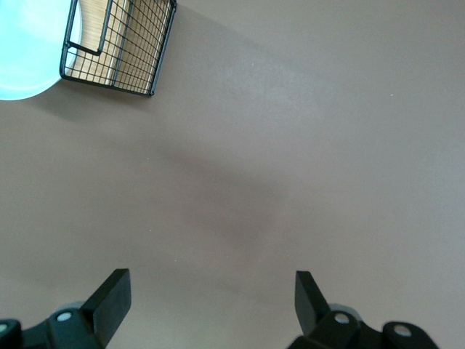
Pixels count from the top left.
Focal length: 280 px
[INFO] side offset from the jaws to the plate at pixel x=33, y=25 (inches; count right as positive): -8
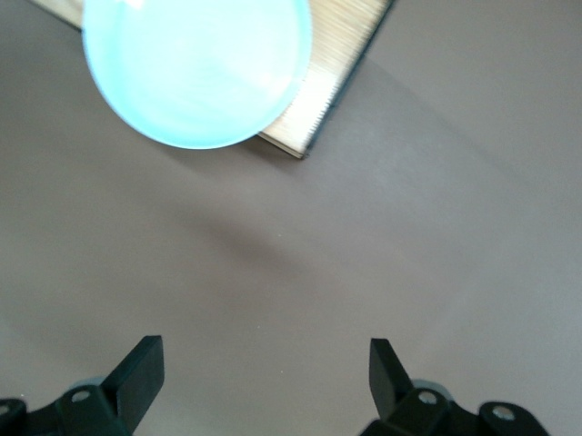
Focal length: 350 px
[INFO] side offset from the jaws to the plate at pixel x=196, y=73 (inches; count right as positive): -3
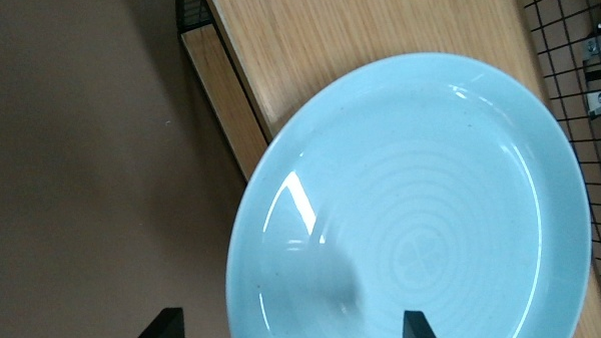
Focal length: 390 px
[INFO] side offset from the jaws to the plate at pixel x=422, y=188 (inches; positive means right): 2
